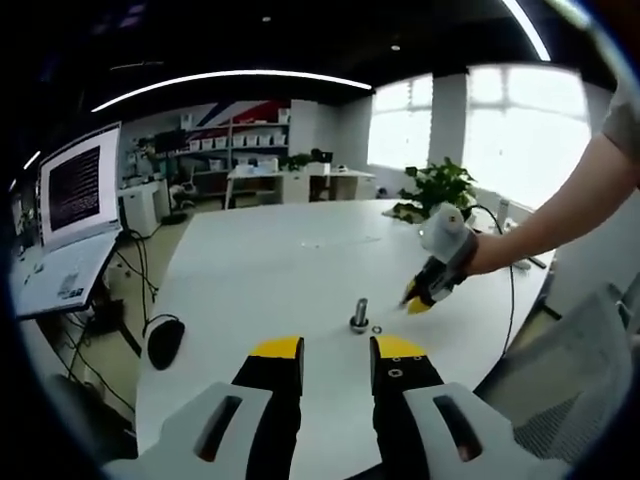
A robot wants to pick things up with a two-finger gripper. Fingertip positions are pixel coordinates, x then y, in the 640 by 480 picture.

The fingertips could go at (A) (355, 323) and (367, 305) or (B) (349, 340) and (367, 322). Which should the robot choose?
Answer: A

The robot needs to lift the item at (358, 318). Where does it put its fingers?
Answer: [[348, 312], [372, 315]]

